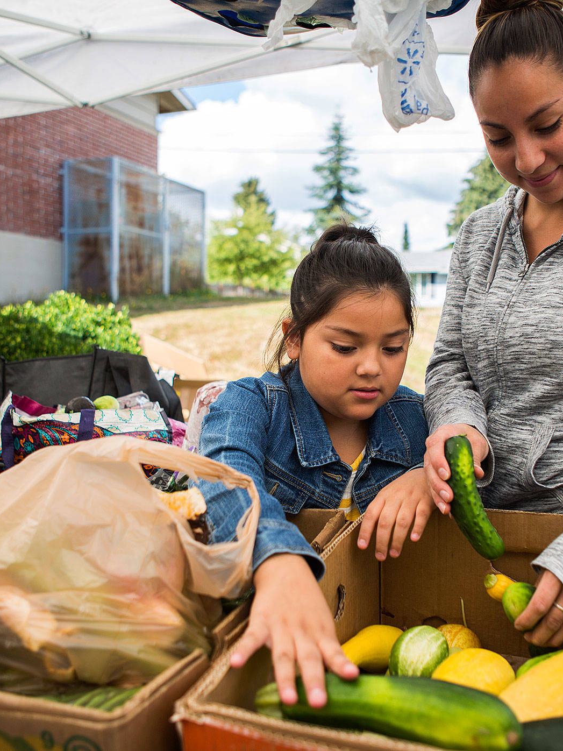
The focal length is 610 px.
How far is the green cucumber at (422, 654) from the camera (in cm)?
124.4
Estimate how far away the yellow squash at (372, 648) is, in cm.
135.3
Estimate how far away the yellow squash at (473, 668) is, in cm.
115.8
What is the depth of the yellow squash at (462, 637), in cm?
142.1
